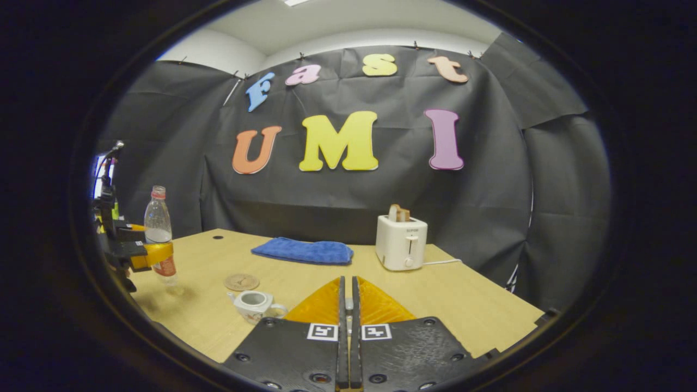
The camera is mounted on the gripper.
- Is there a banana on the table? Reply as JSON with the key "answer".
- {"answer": "no"}
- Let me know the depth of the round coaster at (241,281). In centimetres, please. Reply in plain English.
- The range from the camera to the round coaster at (241,281) is 37.5 cm.
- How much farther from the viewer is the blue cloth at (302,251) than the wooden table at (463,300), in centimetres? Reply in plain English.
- Subtracting the depth of the wooden table at (463,300) from that of the blue cloth at (302,251) gives 32.5 cm.
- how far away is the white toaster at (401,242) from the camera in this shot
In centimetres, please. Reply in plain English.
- The distance between the lens and the white toaster at (401,242) is 49.4 cm.
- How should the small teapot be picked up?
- Gently, by its handle.
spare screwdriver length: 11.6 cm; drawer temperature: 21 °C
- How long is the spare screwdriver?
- The spare screwdriver is 11.6 cm long.
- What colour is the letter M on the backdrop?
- The letter M is yellow.
